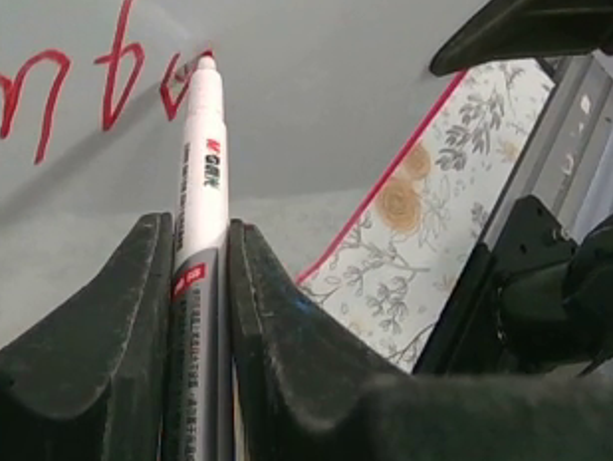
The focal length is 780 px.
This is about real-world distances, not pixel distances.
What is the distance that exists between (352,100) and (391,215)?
0.237 metres

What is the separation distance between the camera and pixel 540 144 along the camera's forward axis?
633mm

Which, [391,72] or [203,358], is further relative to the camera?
[391,72]

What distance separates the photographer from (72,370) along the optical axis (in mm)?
76

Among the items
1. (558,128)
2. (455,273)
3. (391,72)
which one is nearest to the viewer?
(391,72)

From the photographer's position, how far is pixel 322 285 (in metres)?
0.458

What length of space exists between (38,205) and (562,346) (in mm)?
377

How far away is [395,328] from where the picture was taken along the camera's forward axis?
48.3cm

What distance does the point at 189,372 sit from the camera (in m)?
0.106

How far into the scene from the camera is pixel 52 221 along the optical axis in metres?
0.207

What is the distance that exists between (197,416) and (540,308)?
1.402 feet

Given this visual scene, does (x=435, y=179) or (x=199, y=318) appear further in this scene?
(x=435, y=179)

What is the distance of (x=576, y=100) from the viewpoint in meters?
0.685

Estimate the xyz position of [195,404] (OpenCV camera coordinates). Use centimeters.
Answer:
(-1.4, 2.2, 10.2)

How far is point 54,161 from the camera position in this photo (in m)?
0.185

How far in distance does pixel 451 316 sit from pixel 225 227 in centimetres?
39.5

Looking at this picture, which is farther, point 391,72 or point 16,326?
point 391,72

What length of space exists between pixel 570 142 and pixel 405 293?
0.822 ft

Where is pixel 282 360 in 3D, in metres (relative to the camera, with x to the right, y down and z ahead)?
(-0.003, 0.013, 0.082)

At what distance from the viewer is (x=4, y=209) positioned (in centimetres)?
18.8

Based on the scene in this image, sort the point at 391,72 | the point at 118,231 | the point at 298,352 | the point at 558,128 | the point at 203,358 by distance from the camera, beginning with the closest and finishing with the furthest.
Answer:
the point at 298,352 < the point at 203,358 < the point at 118,231 < the point at 391,72 < the point at 558,128

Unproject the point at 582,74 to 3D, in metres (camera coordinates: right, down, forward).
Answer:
(0.240, -0.137, 0.702)

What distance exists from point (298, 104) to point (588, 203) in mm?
455
